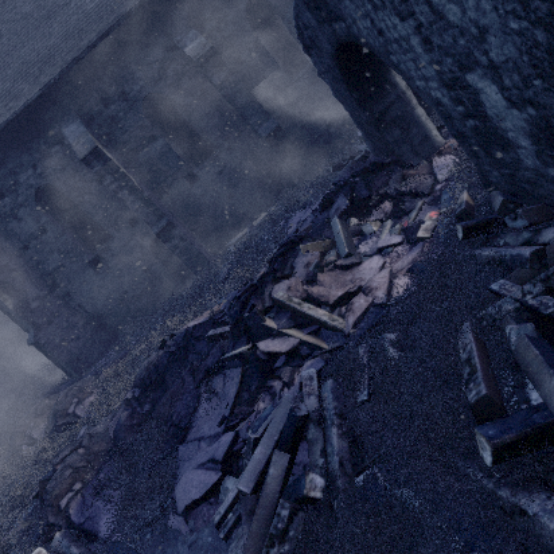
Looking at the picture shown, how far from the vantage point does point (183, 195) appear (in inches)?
547

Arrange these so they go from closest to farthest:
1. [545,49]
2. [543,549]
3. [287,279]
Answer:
[543,549] → [545,49] → [287,279]

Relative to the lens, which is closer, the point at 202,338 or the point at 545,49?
the point at 545,49

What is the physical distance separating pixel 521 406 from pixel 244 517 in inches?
115

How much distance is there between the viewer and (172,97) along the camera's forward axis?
1293 cm

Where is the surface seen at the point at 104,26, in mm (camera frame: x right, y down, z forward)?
(-4935, -7194, 11807)

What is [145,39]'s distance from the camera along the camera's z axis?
1232 centimetres

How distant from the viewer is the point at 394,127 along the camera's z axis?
795 centimetres

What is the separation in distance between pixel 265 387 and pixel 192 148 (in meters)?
9.84

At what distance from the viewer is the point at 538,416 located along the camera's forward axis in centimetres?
301

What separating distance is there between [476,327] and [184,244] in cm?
996

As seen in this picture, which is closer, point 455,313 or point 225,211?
point 455,313

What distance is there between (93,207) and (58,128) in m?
2.54

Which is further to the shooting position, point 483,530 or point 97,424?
point 97,424

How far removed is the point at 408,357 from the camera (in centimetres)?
468

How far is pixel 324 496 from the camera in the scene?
3802 mm

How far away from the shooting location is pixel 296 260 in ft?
25.2

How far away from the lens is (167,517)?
19.7 ft

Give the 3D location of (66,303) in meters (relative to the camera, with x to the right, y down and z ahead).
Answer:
(-6.83, 0.79, 14.25)

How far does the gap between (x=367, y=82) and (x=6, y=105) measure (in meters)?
10.8

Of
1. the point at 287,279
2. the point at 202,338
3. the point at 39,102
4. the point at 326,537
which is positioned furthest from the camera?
the point at 39,102

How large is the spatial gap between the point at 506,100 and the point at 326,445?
3.69 m

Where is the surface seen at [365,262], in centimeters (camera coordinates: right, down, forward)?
(143, -26, 697)
